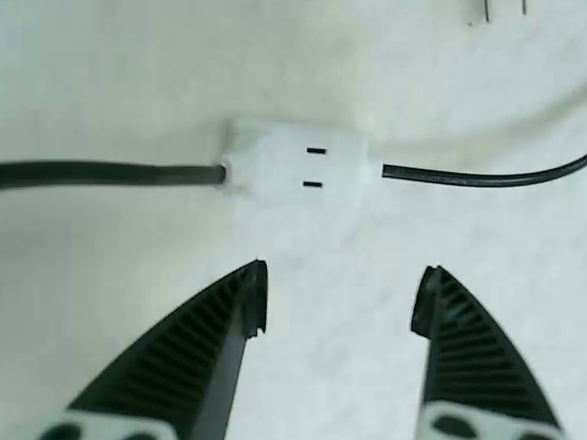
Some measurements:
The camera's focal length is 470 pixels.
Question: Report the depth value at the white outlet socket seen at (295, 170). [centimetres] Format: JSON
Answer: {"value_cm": 18.3}

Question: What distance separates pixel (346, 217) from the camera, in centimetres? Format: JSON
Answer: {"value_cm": 18.8}

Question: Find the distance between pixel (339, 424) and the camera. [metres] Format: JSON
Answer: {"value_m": 0.207}

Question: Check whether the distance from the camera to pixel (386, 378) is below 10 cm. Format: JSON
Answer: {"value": false}

